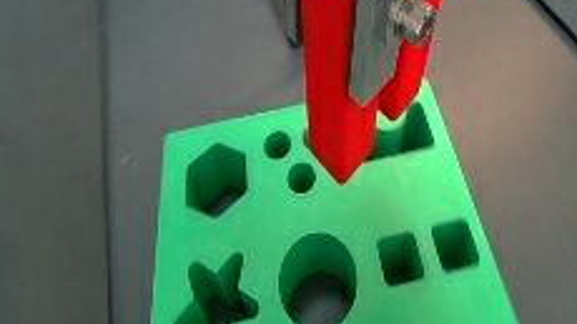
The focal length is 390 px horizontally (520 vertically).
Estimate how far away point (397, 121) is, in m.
0.321
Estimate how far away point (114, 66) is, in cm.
45.2
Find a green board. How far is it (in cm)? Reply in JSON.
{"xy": [249, 214], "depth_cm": 29.0}
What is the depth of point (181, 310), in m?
0.257
